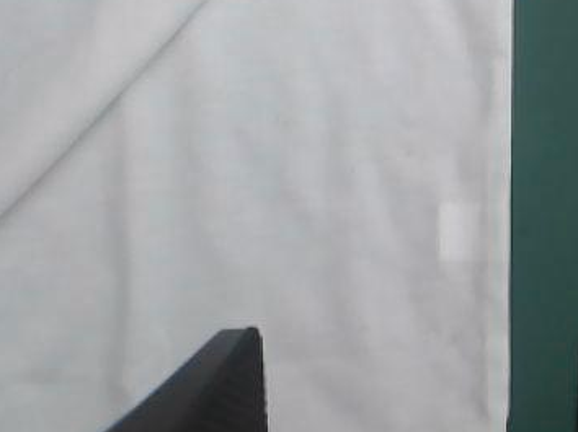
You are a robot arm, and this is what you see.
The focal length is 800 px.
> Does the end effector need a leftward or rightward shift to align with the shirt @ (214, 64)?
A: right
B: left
B
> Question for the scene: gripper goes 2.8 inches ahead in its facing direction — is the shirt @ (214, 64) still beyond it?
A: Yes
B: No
A
